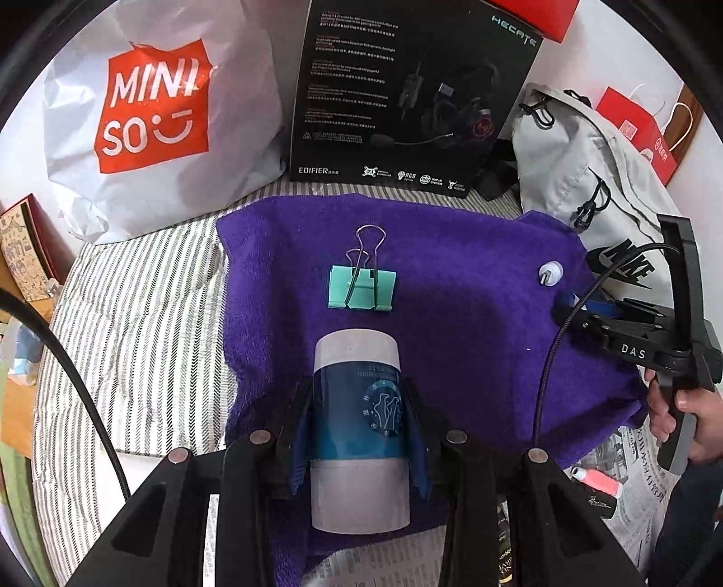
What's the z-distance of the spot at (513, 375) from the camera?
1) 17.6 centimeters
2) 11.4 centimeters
1)
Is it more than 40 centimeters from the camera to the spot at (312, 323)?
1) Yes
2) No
2)
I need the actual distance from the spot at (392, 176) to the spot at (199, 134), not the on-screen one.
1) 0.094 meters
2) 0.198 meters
2)
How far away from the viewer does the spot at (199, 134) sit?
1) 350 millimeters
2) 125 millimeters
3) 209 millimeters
2)
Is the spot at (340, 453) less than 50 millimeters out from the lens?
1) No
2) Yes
1)
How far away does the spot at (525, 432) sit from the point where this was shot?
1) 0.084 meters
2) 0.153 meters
2)
